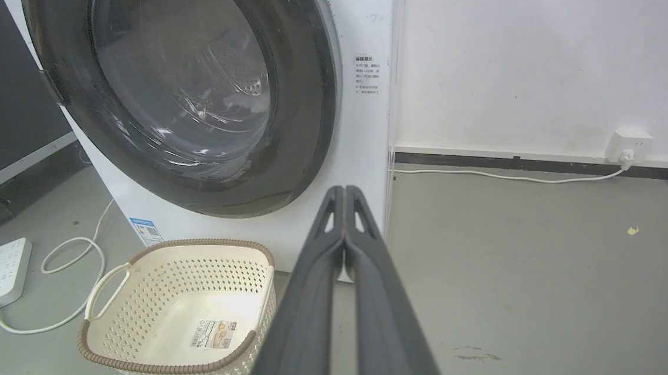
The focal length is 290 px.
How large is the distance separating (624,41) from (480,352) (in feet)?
2.74

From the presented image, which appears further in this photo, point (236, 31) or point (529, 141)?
point (529, 141)

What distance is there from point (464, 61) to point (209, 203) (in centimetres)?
75.5

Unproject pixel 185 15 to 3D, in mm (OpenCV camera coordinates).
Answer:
(-209, -242, 393)

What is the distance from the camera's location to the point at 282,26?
300mm

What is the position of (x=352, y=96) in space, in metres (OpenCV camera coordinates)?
(0.024, -0.119, 0.374)

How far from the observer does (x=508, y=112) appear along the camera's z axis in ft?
2.76

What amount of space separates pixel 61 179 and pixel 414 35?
1442mm

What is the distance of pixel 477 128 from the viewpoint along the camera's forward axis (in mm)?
890

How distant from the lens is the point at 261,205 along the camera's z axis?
1.544ft

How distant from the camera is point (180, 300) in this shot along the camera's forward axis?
640 mm

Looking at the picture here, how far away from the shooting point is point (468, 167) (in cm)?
96.7

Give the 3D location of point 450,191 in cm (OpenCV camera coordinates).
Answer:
(35.9, 1.3, 88.8)

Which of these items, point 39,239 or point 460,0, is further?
point 39,239

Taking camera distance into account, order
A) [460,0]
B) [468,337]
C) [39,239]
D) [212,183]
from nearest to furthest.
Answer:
1. [212,183]
2. [468,337]
3. [460,0]
4. [39,239]

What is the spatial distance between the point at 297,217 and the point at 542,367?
0.51 metres

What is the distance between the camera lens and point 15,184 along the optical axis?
1056 millimetres

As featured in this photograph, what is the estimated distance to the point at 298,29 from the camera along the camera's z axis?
0.960 feet

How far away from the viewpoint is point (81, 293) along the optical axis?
0.69 metres

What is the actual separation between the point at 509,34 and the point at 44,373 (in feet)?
4.26

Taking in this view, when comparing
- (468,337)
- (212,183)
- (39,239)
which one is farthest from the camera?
(39,239)

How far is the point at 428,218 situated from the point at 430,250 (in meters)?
0.12

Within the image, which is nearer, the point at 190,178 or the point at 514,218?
the point at 190,178
